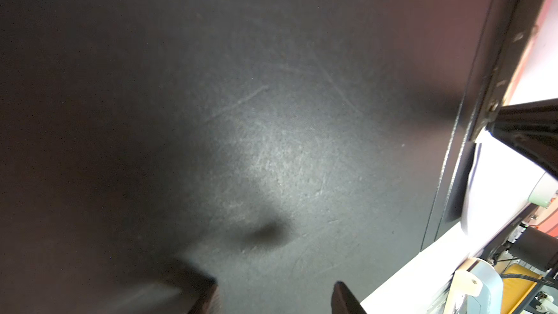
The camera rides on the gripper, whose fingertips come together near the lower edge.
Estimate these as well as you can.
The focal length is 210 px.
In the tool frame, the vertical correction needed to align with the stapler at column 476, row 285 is 0.20 m down.
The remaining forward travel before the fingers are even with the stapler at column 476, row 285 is 0.16 m.
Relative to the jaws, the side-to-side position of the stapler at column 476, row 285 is 0.32 m right.
